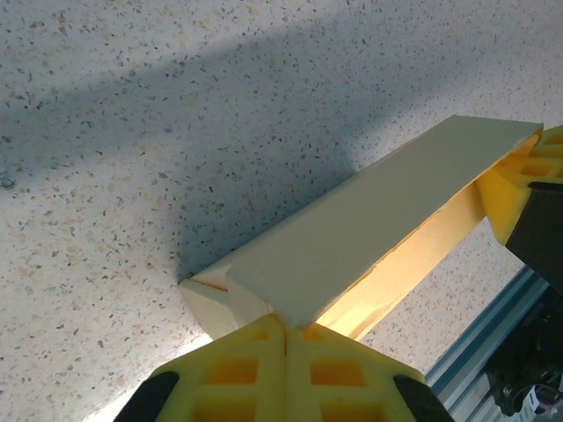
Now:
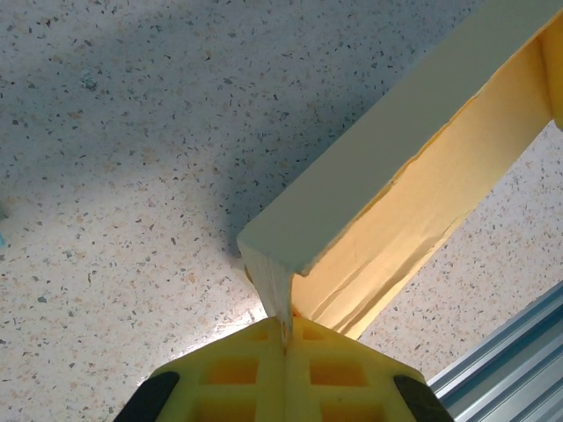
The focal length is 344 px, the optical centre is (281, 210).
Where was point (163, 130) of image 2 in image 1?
[92, 227]
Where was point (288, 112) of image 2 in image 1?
[224, 203]
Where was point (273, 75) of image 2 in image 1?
[208, 168]
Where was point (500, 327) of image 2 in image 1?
hidden
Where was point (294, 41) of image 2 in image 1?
[229, 136]
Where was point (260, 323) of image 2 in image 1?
on the gripper
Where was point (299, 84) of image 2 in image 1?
[234, 176]
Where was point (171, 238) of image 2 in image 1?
[99, 341]
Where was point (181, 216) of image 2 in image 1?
[111, 316]
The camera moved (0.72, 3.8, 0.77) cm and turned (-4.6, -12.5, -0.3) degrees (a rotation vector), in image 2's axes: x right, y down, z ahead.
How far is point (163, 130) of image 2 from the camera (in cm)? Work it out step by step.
Same point in image 1: (92, 227)
Lens distortion: small
Without the rotation = (92, 227) rotated by (4.6, 12.5, 0.3) degrees = (181, 198)
Parallax in y = 198 − 130 = 68 px
Pixels from centre = 198 − 210 = -12 px
Depth = (focal length × move down − pixels from centre × move ahead) / parallax = (344 × 3.8 − (-12) × 0.77) / 68 = (1307.2 − (-9.24)) / 68 = 1316.44 / 68 = 19.4 cm
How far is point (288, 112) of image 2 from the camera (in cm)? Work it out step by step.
Same point in image 1: (224, 203)
Lens distortion: small
Without the rotation = (224, 203) rotated by (4.6, 12.5, 0.3) degrees = (300, 175)
Parallax in y = 175 − 112 = 63 px
Pixels from centre = 175 − 210 = -35 px
Depth = (focal length × move down − pixels from centre × move ahead) / parallax = (344 × 3.8 − (-35) × 0.77) / 63 = (1307.2 − (-26.95)) / 63 = 1334.15 / 63 = 21.2 cm
